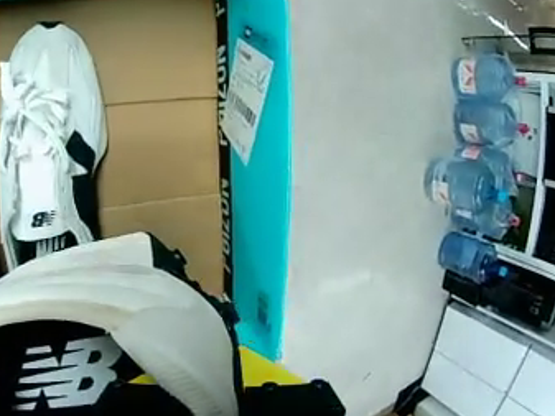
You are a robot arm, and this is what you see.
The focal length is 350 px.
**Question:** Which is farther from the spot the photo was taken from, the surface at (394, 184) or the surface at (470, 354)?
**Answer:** the surface at (470, 354)

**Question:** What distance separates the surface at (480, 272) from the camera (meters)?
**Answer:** Around 1.92m.

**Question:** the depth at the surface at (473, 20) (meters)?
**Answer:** 1.95m.

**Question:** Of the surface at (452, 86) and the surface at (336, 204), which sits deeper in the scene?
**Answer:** I think the surface at (452, 86).

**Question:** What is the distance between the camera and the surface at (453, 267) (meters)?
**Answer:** Around 2.18m.

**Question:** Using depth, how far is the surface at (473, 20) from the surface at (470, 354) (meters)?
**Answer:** Roughly 2.43m.

